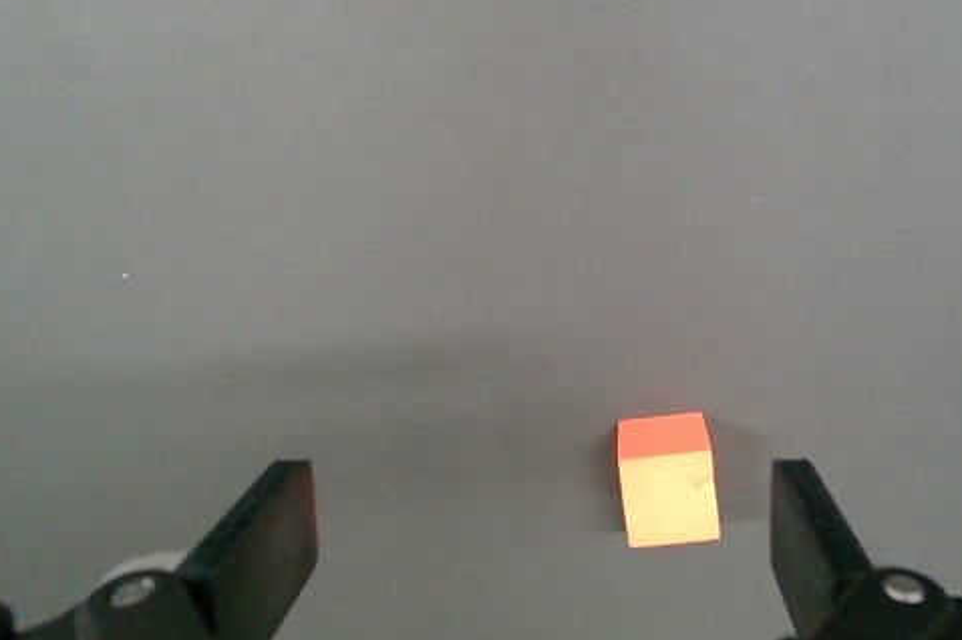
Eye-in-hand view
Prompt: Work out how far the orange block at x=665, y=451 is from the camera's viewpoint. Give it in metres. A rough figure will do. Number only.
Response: 0.51

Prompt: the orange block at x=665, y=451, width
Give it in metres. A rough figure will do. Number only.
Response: 0.06

